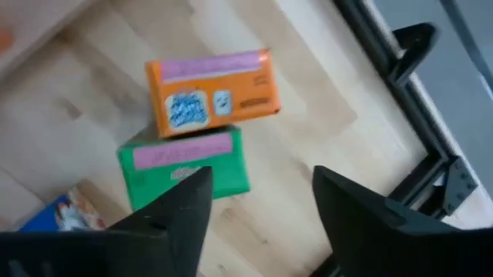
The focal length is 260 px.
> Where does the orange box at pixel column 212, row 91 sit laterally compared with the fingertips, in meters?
Looks like 0.03 m to the left.
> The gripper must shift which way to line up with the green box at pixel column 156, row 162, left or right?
Left, no doubt.
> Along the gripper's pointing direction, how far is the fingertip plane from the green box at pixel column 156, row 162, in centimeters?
That'd be 3 cm.
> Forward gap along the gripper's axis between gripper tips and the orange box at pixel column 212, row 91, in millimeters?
Still 48 mm.
